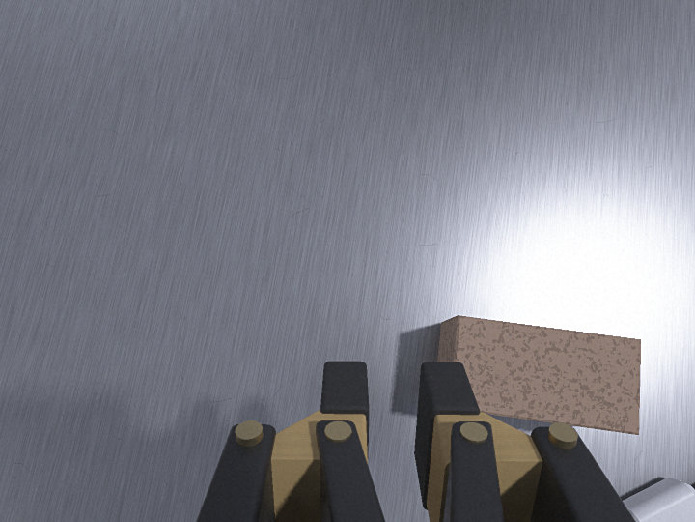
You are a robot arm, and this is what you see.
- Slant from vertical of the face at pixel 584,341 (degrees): 90
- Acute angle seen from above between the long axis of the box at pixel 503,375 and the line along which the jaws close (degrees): 7
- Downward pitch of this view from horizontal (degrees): 79
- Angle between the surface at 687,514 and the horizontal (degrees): 0
